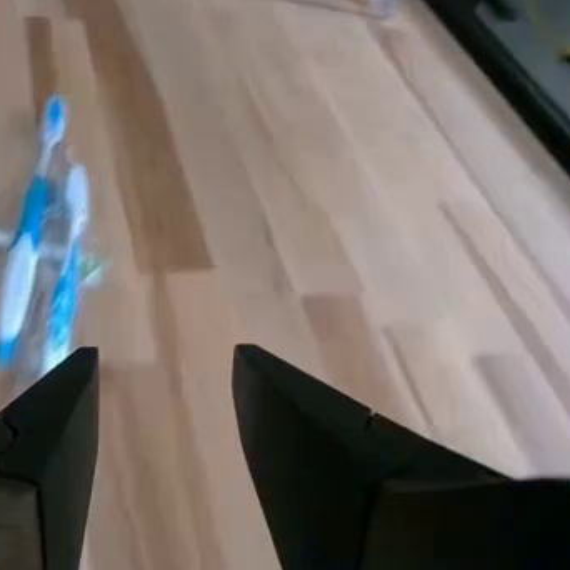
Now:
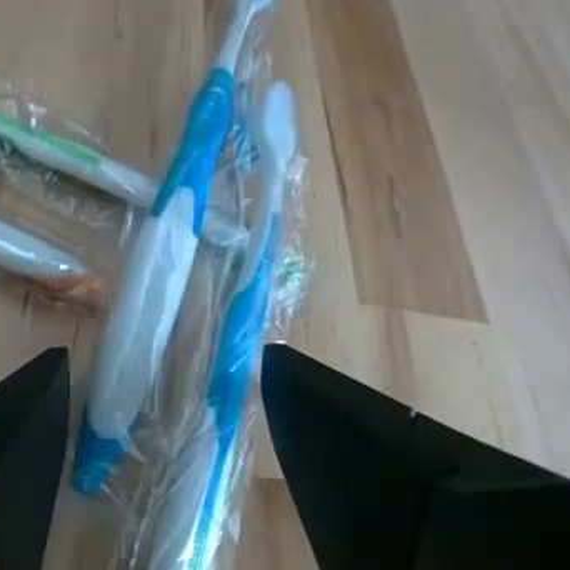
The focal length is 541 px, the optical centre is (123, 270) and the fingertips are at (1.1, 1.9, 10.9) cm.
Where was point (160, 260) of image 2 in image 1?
[19, 269]
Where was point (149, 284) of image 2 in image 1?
[15, 281]
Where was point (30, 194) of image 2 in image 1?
out of view
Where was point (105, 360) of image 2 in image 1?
out of view
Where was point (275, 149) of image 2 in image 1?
[74, 205]
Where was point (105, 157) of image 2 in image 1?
out of view
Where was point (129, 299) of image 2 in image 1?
[5, 290]
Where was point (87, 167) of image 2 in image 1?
out of view
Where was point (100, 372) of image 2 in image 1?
out of view
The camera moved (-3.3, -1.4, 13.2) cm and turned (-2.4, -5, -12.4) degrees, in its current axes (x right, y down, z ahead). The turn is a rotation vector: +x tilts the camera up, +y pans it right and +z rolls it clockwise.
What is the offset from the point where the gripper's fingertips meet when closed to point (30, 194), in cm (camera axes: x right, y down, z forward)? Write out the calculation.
In image 1: out of view, so can't triangulate
Estimated depth ≈ 14.0 cm
Right of the camera = (x - centre x) × depth / focal length = (30 - 123) × 14.0 / 541 = -2.4 cm
Down from the camera = (y - centre y) × depth / focal length = (194 - 270) × 14.0 / 541 = -2.0 cm
Offset = (right, down, depth) - fingertips = (-2.4, -2.0, 14.0) - (1.1, 1.9, 10.9) = (-3.5, -3.9, 3.1) cm
Between the fingers? no
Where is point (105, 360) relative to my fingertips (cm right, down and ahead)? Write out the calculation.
In image 1: out of view, so can't triangulate
Estimated depth ≈ 10.7 cm
Right of the camera = (x - centre x) × depth / focal length = (105 - 123) × 10.7 / 541 = -0.4 cm
Down from the camera = (y - centre y) × depth / focal length = (360 - 270) × 10.7 / 541 = 1.8 cm
Offset = (right, down, depth) - fingertips = (-0.4, 1.8, 10.7) - (1.1, 1.9, 10.9) = (-1.5, -0.1, -0.2) cm
Between the fingers? yes
